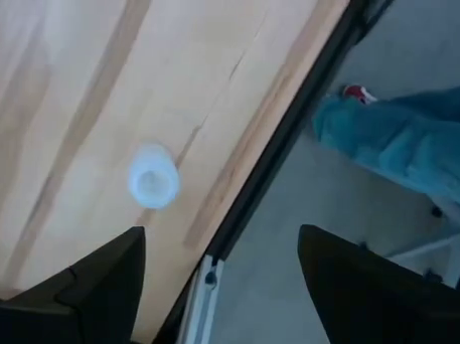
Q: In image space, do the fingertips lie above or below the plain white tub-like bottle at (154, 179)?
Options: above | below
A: below
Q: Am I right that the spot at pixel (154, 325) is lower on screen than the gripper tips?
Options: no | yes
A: yes
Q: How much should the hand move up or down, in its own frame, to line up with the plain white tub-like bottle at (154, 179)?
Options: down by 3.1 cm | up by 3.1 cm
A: down by 3.1 cm
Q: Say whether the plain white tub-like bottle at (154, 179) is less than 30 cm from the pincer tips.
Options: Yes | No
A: Yes
